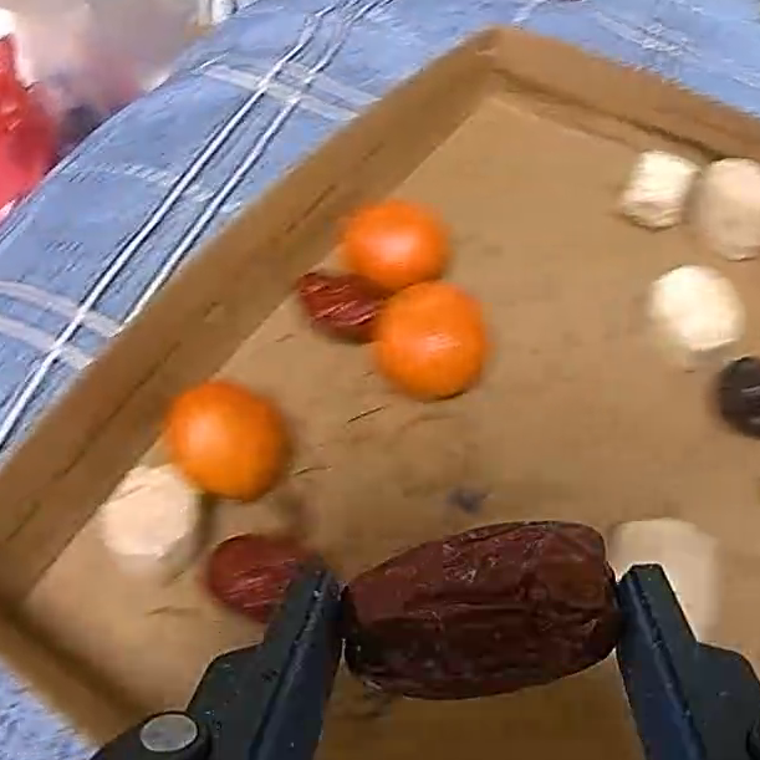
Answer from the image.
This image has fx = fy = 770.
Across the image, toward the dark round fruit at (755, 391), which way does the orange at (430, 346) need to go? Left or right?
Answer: right
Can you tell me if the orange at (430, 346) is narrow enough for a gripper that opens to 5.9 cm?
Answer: yep
